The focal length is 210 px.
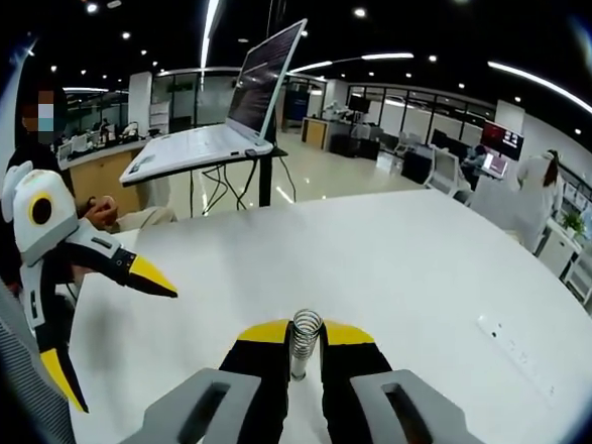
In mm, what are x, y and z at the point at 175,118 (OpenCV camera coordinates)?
(-3451, -2988, 4916)

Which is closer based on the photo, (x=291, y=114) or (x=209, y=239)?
(x=209, y=239)

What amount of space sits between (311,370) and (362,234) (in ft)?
0.969

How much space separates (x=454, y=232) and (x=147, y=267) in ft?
2.145

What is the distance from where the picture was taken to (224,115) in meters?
5.336

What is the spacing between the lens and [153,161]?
296 millimetres

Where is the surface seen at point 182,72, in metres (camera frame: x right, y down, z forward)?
(-3.286, -4.316, 4.350)

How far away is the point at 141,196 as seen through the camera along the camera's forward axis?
163.8 cm

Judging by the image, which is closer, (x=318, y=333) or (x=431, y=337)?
(x=318, y=333)

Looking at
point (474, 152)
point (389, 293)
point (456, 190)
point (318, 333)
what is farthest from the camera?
point (474, 152)

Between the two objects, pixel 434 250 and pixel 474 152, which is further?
pixel 474 152

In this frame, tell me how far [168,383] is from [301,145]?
5.532 meters

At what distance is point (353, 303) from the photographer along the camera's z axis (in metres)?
0.266

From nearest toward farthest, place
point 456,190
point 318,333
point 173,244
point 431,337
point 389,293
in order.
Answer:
1. point 318,333
2. point 431,337
3. point 389,293
4. point 173,244
5. point 456,190

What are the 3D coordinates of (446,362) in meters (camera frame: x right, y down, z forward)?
(0.188, 0.175, 0.174)

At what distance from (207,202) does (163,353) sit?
2.279 metres

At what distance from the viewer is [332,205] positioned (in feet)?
1.721

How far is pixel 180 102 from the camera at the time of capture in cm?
477.2

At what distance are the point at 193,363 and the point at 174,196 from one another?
258.9 centimetres

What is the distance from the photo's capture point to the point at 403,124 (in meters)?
5.177

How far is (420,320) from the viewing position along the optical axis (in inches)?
9.37

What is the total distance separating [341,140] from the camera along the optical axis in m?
4.823
